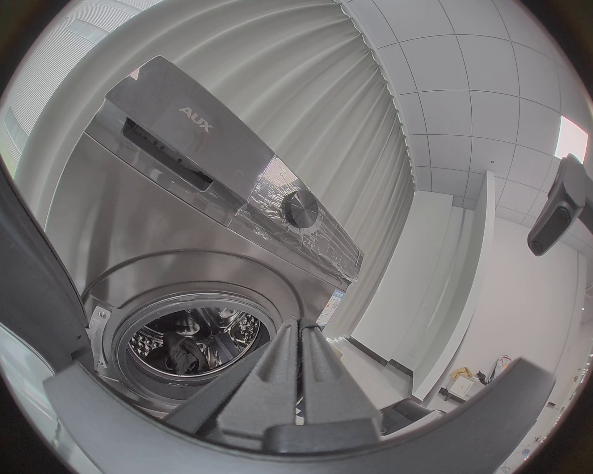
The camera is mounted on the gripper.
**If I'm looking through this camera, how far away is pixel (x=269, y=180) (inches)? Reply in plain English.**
The range from the camera to pixel (x=269, y=180) is 8.2 inches.

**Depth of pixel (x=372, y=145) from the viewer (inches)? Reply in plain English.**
Seen from the camera, pixel (x=372, y=145) lies at a depth of 49.6 inches.

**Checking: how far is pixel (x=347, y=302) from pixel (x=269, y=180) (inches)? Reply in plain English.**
Straight-line distance, pixel (x=347, y=302) to pixel (x=269, y=180): 73.3 inches.

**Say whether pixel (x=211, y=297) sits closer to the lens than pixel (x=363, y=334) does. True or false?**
true

